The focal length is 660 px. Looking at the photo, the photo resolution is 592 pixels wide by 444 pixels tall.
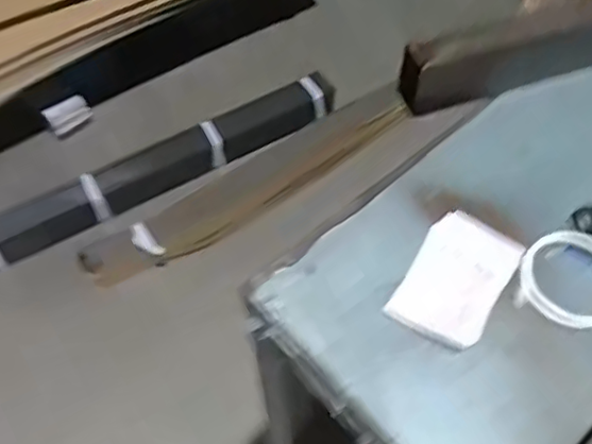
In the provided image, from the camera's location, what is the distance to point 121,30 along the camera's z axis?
5.777ft

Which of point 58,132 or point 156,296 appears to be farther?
point 58,132

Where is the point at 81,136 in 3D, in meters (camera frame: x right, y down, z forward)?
(-0.592, -0.237, 1.874)

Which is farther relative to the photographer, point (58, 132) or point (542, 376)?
point (58, 132)

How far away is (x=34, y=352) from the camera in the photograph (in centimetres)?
160.4

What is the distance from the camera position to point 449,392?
1.819 ft

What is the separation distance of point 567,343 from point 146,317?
1.210 meters

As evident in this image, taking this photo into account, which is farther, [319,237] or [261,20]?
[261,20]

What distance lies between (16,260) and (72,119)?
1.406 feet

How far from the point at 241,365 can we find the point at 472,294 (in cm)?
104.7

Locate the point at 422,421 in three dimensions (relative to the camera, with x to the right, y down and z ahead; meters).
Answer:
(0.105, 0.165, 0.544)

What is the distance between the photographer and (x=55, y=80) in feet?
5.720

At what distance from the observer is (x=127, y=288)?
1588 mm

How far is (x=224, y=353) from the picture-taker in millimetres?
1608

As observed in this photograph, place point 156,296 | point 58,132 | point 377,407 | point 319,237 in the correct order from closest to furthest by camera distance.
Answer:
point 377,407
point 319,237
point 156,296
point 58,132

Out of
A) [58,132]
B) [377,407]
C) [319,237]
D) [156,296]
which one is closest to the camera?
[377,407]

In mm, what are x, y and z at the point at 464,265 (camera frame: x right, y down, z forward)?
(158, 40, 612)

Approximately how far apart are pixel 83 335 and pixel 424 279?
3.983 feet

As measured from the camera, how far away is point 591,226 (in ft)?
2.085

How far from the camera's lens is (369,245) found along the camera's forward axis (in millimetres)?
630

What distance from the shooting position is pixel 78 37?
172.5 cm

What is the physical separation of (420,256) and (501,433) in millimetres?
173

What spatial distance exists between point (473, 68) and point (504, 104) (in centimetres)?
5.1
